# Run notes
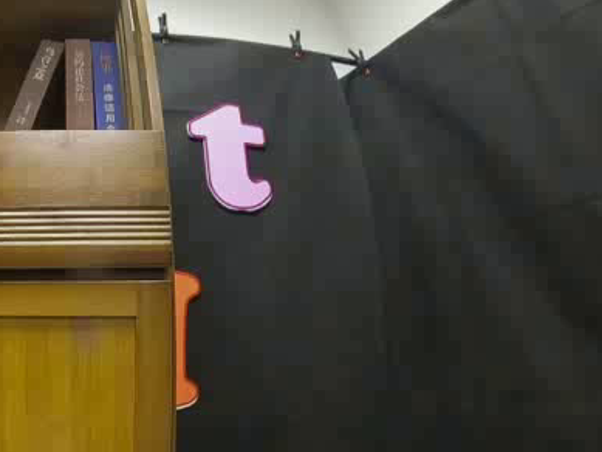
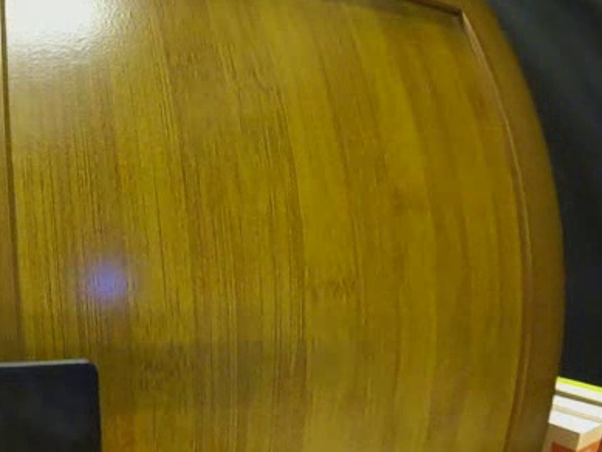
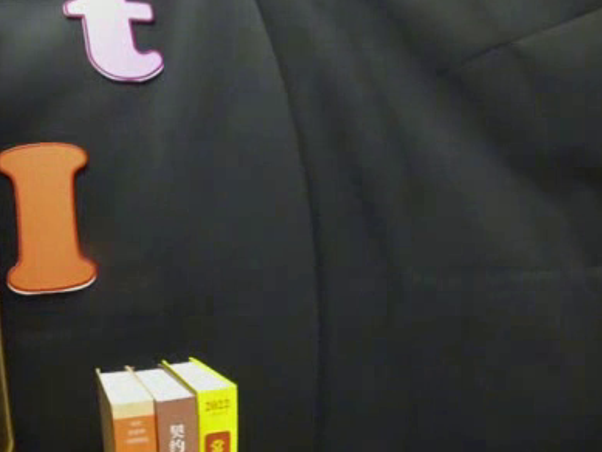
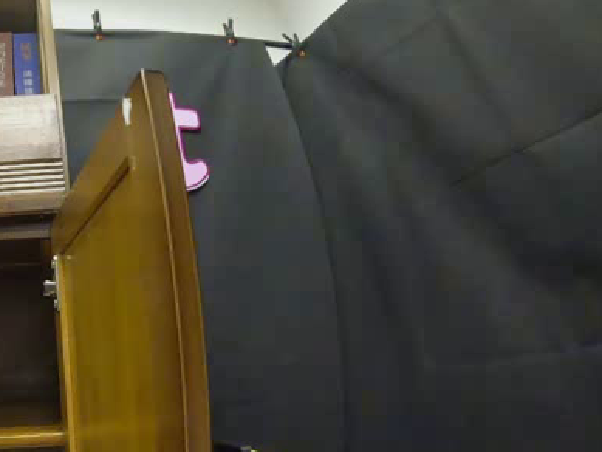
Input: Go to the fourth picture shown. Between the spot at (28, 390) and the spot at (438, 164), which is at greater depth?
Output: the spot at (438, 164)
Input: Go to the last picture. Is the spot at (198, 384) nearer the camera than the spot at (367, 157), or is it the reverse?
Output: the spot at (198, 384)
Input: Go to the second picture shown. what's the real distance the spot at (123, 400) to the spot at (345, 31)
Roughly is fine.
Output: about 20cm
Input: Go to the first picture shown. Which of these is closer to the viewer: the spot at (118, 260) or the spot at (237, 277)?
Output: the spot at (118, 260)
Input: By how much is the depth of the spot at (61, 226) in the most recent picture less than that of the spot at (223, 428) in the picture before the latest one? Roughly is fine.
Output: 8cm
